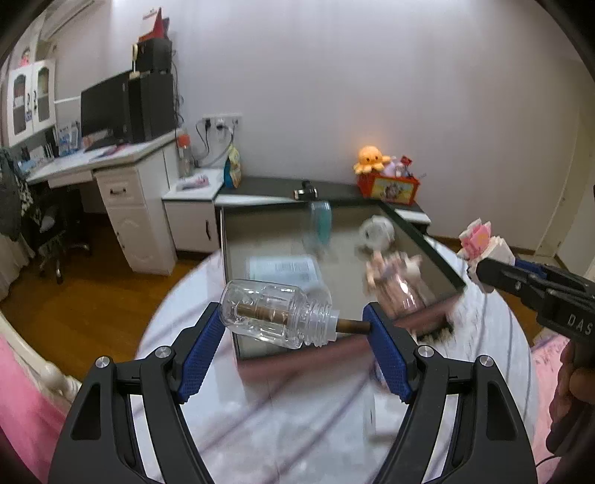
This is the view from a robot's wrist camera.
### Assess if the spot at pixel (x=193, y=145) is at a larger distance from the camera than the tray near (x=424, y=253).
Yes

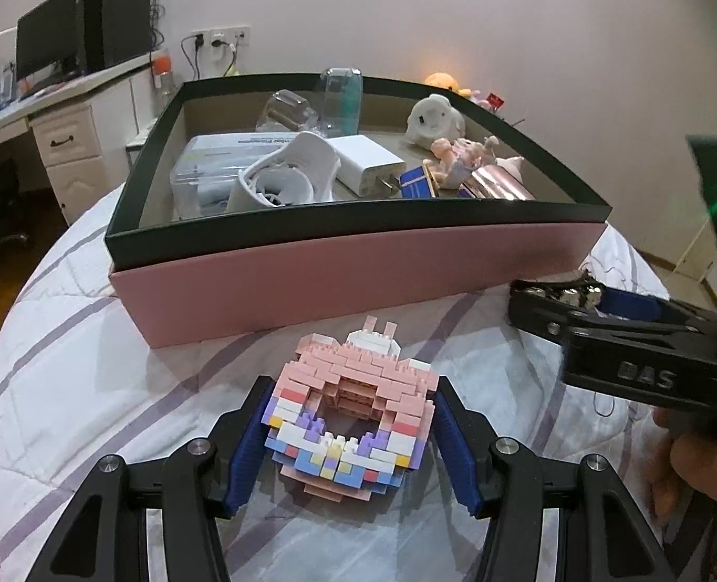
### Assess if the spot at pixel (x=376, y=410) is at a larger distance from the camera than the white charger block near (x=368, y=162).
No

